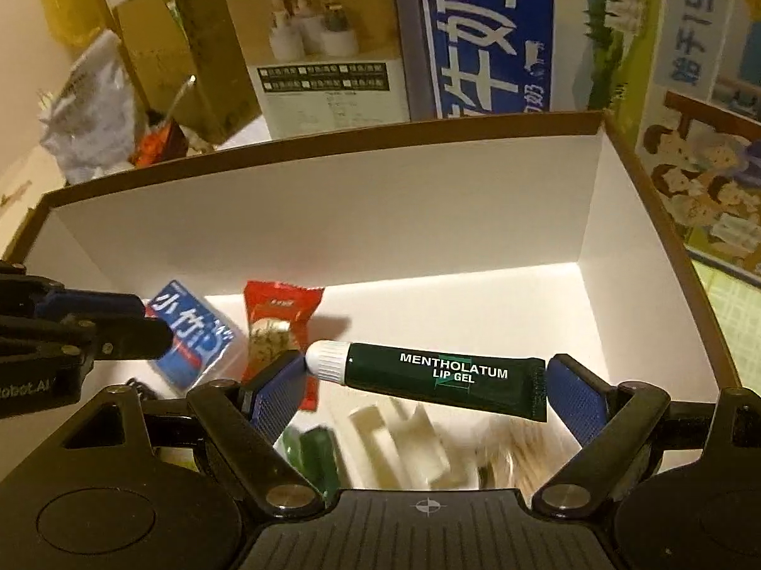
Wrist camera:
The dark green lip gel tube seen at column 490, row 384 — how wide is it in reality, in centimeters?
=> About 1.5 cm.
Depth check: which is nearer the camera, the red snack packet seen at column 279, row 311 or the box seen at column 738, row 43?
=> The box.
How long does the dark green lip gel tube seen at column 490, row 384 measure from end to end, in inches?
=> About 2.8 in.
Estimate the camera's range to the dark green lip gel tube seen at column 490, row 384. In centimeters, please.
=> About 13.2 cm.
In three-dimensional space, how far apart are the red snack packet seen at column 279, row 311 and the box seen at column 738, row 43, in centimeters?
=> About 28.2 cm.
